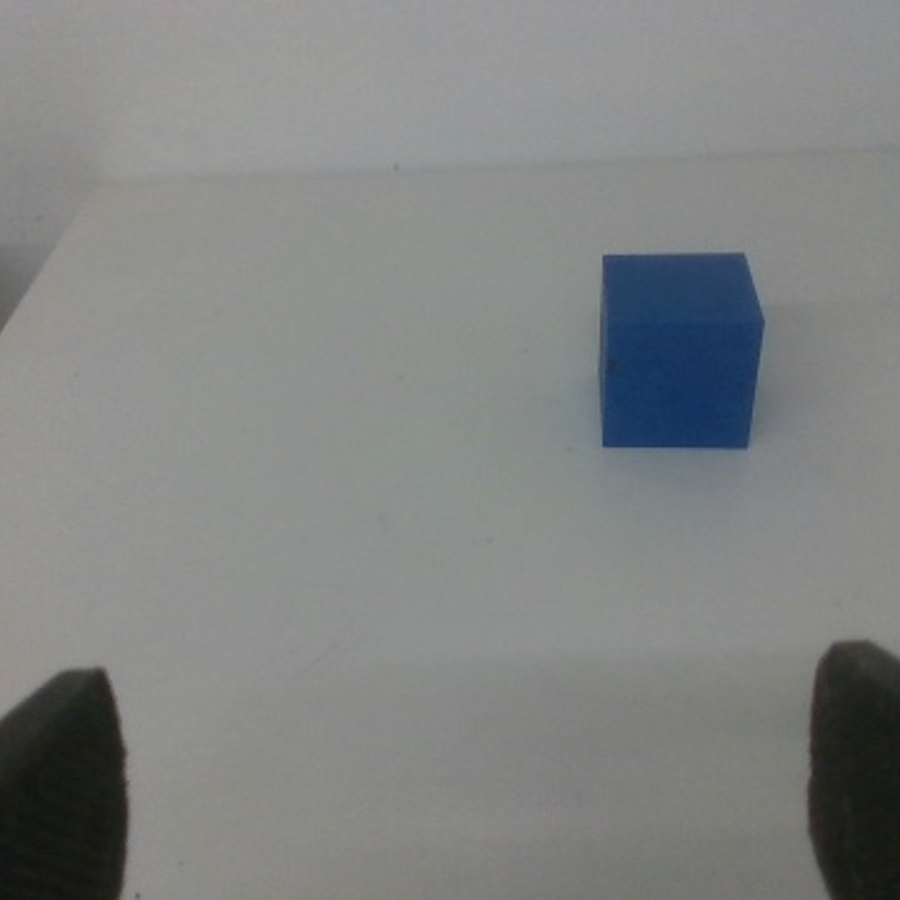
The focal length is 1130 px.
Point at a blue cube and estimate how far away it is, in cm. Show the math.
Position in the image: (681, 311)
Endpoints: (682, 256), (682, 446)
Size in pixels = 446 − 256 = 190 px
Actual size ≈ 6.4 cm
Depth = focal length × actual size ÷ size in pixels = 1130 × 6.4 ÷ 190 = 38.1 cm
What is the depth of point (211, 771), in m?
0.276
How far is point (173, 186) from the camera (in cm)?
60.7
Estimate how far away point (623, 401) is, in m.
0.370
